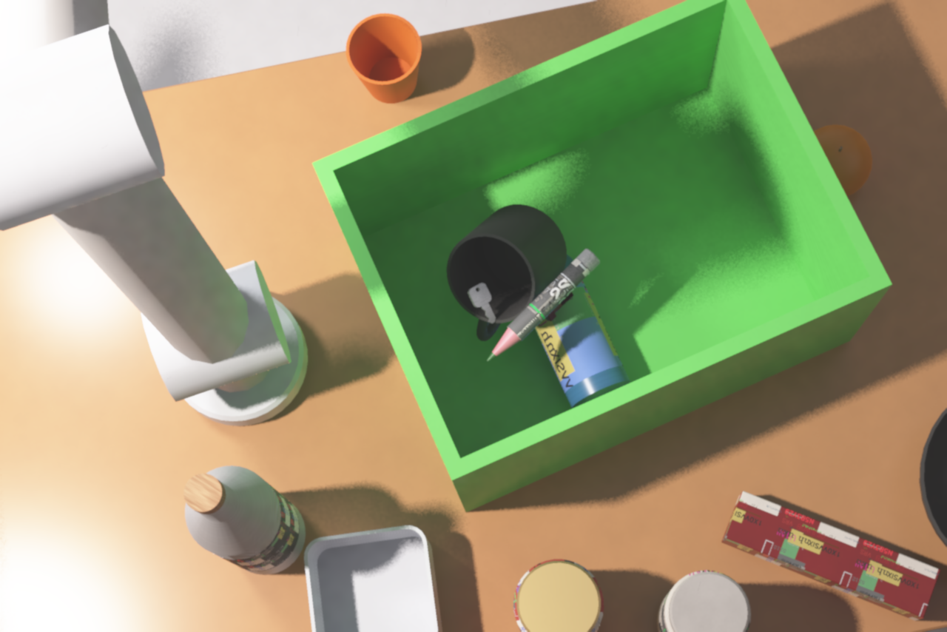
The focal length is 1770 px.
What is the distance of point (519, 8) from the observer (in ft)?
8.09

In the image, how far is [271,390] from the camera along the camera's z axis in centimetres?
166.6

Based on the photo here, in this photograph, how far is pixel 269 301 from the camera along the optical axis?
5.209ft

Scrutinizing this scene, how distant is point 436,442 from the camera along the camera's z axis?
4.788 ft

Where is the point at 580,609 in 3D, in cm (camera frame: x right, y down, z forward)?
(9.1, 25.1, 151.4)

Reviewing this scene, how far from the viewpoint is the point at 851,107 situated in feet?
5.70

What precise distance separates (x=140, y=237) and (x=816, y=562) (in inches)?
28.22

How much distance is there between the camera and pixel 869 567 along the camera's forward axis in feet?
5.24

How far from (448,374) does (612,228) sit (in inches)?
8.40

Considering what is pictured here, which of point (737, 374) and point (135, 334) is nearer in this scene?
point (737, 374)

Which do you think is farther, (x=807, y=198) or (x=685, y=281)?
(x=685, y=281)

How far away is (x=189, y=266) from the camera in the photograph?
4.337ft

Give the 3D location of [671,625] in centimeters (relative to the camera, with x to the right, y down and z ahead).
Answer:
(16.7, 26.1, 149.3)

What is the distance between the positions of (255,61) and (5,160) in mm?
1440

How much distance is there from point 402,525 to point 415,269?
249 mm

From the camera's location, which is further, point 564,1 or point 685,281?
point 564,1

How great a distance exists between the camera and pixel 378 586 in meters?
1.65

